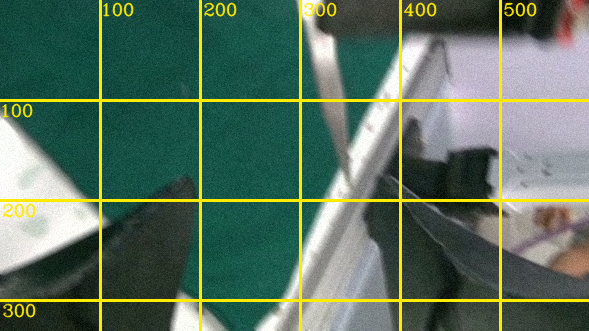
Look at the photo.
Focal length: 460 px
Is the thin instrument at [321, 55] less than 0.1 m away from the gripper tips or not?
Yes.

